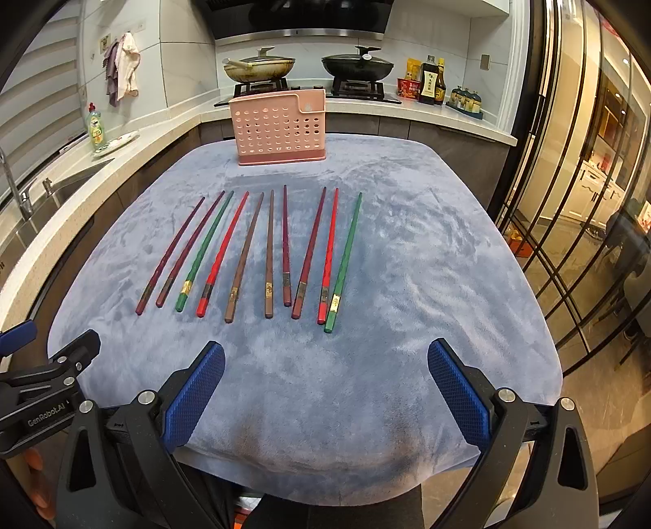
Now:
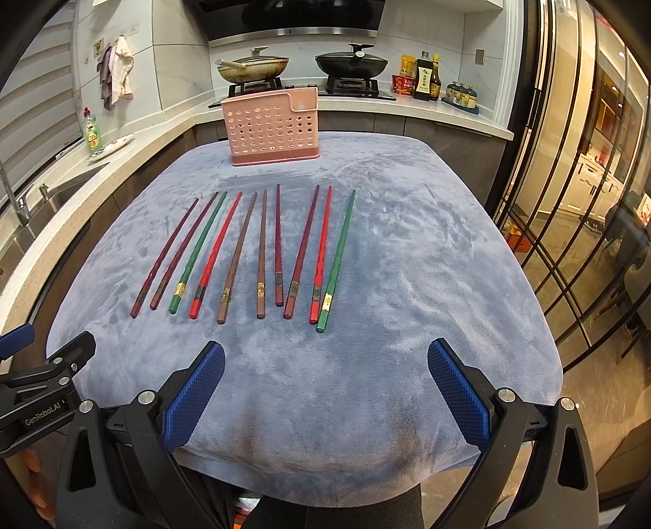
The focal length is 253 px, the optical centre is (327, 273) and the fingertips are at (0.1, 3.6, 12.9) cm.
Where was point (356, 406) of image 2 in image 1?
[362, 406]
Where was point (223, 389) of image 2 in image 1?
[229, 389]
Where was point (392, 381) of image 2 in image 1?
[397, 382]
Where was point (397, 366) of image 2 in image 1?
[402, 368]
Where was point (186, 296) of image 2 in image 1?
[192, 295]
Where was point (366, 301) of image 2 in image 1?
[372, 303]
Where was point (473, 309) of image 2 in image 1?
[476, 312]
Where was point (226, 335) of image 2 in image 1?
[233, 334]
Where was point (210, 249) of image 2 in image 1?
[217, 248]
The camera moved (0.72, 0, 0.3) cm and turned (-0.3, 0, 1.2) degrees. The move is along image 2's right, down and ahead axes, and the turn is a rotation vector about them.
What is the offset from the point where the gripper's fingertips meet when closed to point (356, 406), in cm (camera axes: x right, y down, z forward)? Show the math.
Match in image 1: (362, 406)
Lens distortion: too large to triangulate
Estimated depth ≈ 17.3 cm
Right of the camera ≈ 2.2 cm
Down from the camera ≈ 10.1 cm
Offset = (right, down, depth) − fingertips = (2.2, 10.1, 17.3) − (0.1, 3.6, 12.9) = (2.1, 6.5, 4.4) cm
If I closed now, would that point be between the fingertips? no
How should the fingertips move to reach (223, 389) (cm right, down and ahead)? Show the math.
Match in image 1: (229, 389)
Lens distortion: too large to triangulate
Estimated depth ≈ 18.0 cm
Right of the camera ≈ -8.6 cm
Down from the camera ≈ 9.5 cm
Offset = (right, down, depth) − fingertips = (-8.6, 9.5, 18.0) − (0.1, 3.6, 12.9) = (-8.7, 5.9, 5.1) cm
If I closed now, would that point be between the fingertips? no
